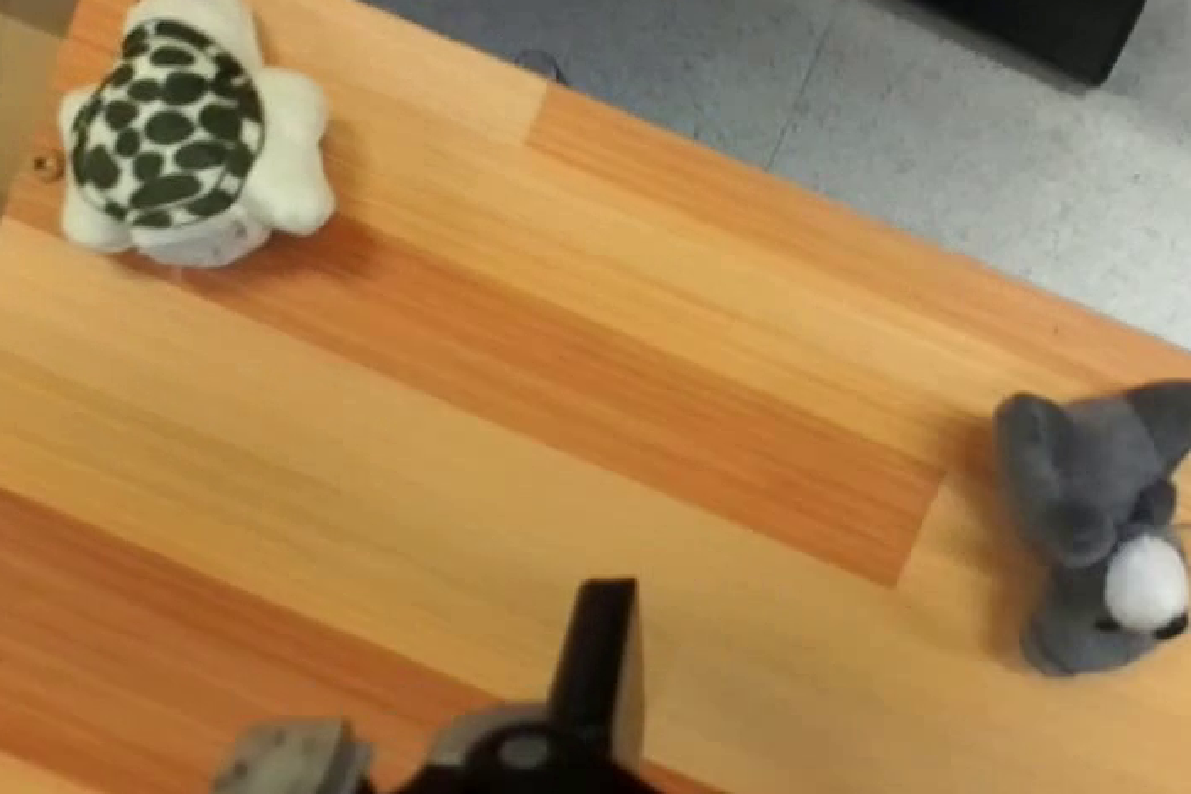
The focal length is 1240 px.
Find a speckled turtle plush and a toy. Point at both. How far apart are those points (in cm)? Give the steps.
Speckled turtle plush: pixel (193, 132), depth ~ 25.7 cm
Toy: pixel (1087, 453), depth ~ 26.7 cm
Offset in the image plane ~ 19.9 cm
Depth offset = 26.7 - 25.7 = 1.0 cm
Total distance = sqrt(offset in the image plane**2 + depth offset**2) = sqrt(19.9**2 + 1.0**2) = 19.9 cm
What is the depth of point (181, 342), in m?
0.29
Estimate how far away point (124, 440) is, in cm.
29.5
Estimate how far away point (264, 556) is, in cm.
29.6
